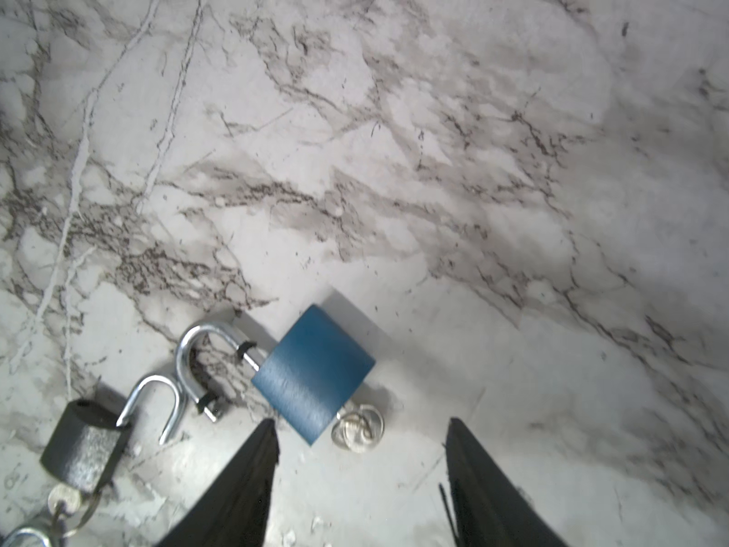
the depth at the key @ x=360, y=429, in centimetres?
14.6

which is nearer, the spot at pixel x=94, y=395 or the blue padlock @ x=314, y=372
blue padlock @ x=314, y=372

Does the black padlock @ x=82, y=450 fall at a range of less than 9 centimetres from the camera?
nope

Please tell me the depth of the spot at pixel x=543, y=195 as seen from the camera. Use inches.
5.9

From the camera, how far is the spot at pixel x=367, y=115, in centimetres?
16.4

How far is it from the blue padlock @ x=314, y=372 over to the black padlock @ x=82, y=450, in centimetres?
11.8

